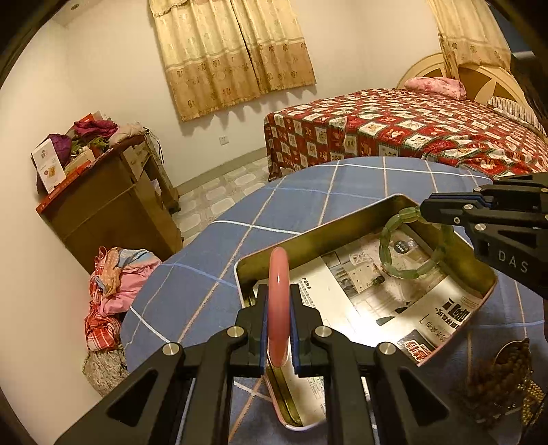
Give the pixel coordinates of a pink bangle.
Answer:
(278, 291)

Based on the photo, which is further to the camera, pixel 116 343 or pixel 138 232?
pixel 138 232

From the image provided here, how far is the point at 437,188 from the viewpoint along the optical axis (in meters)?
0.260

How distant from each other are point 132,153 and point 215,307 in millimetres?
1112

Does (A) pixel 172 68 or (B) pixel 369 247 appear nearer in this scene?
(B) pixel 369 247

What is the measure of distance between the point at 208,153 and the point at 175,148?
0.356m

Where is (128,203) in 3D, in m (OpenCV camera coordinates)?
(-0.716, -0.158, 0.830)

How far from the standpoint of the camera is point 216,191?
189.2 cm

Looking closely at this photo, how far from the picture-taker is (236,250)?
0.864 feet

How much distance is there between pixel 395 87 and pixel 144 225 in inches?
115.10

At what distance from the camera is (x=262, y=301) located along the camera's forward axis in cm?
9.4

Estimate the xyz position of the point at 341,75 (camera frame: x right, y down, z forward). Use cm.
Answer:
(82.0, -201.2, 197.5)

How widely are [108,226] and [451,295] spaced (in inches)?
48.58

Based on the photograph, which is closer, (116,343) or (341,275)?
(341,275)

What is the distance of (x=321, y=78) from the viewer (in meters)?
1.939

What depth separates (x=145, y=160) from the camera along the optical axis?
4.020 ft

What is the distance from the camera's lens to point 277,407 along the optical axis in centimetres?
9.1

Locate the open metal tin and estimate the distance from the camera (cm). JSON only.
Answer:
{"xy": [343, 223], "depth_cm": 20.7}

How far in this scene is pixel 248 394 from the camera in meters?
0.134
